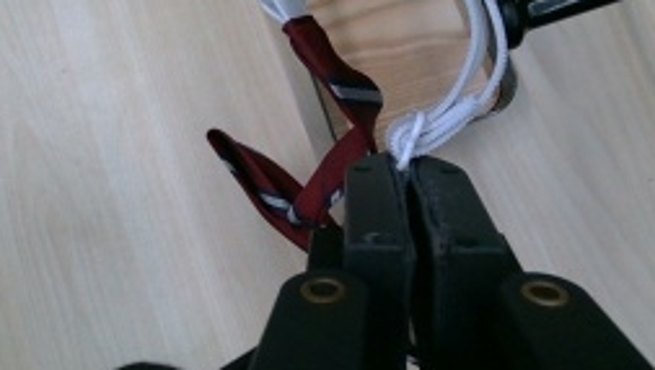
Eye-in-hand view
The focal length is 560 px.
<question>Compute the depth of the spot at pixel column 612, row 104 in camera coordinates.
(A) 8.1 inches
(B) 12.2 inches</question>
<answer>B</answer>
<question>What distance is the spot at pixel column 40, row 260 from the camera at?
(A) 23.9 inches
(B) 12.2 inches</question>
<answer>B</answer>
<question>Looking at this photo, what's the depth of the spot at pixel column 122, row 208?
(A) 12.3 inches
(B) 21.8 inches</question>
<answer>A</answer>
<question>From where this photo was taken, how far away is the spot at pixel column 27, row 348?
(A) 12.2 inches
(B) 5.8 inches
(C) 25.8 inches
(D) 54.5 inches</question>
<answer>A</answer>
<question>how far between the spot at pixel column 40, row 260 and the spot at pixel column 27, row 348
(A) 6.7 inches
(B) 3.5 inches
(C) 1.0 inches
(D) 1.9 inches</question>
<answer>D</answer>
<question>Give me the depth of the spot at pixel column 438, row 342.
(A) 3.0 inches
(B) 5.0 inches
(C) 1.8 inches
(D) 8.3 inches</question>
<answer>A</answer>
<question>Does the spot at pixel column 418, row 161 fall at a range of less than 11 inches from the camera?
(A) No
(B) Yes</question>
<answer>B</answer>
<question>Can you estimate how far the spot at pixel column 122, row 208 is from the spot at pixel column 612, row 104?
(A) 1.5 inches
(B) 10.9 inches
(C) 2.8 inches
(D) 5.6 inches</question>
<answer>B</answer>
